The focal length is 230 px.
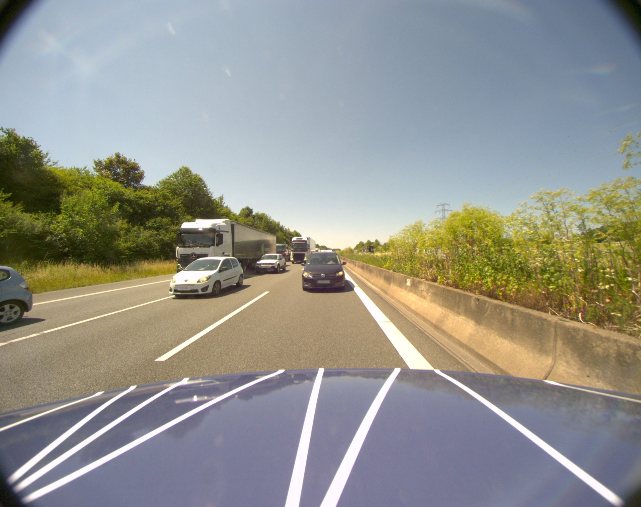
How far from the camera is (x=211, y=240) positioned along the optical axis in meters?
15.6

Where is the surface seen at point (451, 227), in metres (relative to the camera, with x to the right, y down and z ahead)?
(2.84, -0.63, 4.91)

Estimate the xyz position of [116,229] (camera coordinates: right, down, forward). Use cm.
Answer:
(-1571, -202, 1720)

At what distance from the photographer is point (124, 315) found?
659cm

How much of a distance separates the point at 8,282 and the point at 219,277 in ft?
16.2

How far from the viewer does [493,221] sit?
4699 millimetres

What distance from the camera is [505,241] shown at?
3.89m

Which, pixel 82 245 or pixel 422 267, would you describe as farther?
pixel 82 245

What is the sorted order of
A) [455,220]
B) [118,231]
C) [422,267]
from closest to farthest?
[455,220] < [422,267] < [118,231]

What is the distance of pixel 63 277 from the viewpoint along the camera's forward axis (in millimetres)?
11983

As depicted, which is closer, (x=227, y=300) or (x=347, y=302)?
(x=347, y=302)

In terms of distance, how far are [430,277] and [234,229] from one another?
46.6ft

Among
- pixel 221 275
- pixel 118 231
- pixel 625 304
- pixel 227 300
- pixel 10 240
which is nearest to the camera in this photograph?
pixel 625 304

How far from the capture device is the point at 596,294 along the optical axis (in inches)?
109

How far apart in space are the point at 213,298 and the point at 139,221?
24.3 m

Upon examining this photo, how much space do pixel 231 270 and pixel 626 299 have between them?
1057cm

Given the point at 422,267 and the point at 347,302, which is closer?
the point at 422,267

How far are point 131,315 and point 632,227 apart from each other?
9.67m

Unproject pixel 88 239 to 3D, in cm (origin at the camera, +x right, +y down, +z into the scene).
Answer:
(-1662, -118, 1606)

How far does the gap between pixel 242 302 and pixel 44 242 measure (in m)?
17.1

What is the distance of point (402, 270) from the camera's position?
26.0ft

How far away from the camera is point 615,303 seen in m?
2.22

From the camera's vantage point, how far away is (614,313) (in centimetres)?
226
